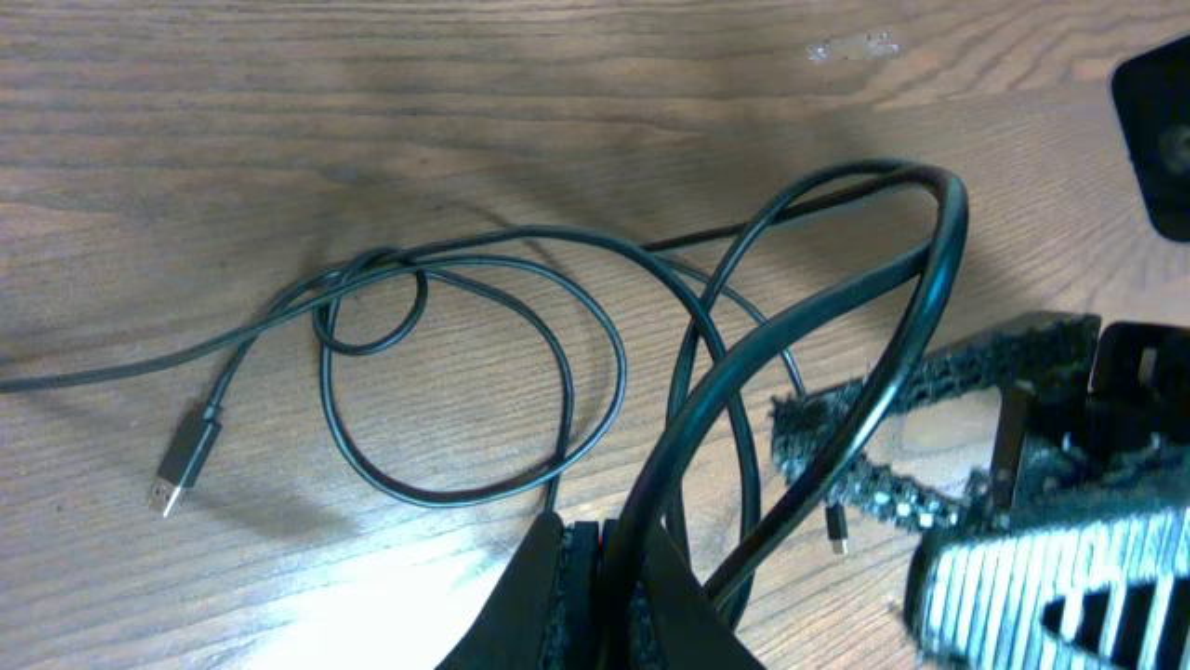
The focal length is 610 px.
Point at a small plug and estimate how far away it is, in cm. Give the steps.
Position in the image: (183, 458)
Endpoints: (158, 510), (210, 407)
Apparent size = √((210 − 158)² + (510 − 407)²) = 115 px
Physical size ≈ 4.4 cm
Distance = focal length × physical size ÷ apparent size = 610 × 4.4 ÷ 115 = 23.3 cm
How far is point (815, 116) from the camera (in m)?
0.39
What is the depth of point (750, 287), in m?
0.35
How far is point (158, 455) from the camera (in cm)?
24.1
